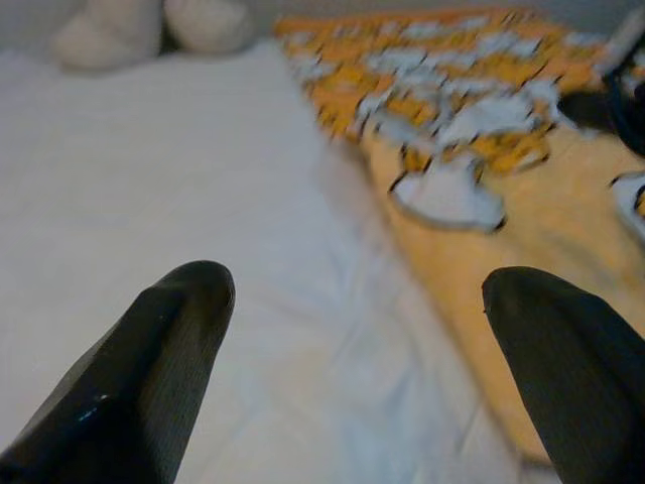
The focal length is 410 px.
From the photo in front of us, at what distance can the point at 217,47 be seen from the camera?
1003 millimetres

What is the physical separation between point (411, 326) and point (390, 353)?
0.035 metres

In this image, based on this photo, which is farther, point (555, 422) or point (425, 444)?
point (425, 444)

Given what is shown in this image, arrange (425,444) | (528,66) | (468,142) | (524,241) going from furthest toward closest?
(528,66), (468,142), (524,241), (425,444)

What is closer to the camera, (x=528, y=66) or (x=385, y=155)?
(x=385, y=155)

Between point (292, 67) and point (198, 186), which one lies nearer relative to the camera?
point (198, 186)

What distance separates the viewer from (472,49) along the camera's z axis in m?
0.959

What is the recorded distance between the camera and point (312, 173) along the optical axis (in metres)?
0.567

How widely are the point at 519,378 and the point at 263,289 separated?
0.326 meters

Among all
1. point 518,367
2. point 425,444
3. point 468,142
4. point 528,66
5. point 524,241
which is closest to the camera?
point 518,367

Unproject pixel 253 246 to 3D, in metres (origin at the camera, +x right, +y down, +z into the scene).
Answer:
(-0.079, 0.003, 0.451)

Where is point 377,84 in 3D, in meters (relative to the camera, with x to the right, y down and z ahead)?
(0.099, -0.309, 0.803)

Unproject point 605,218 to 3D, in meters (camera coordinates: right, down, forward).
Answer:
(0.295, -0.027, 0.438)

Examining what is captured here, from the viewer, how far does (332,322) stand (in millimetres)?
366

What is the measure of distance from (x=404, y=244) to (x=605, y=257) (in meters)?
0.183

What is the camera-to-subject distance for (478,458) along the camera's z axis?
0.283m

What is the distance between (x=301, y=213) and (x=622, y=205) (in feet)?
1.174

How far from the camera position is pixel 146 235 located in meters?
0.472

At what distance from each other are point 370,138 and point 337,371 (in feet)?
0.928

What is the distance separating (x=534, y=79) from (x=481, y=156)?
14.36 inches

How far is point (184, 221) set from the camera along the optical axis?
49.2 centimetres

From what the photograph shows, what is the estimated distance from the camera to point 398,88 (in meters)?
0.777

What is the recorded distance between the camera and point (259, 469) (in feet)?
0.907
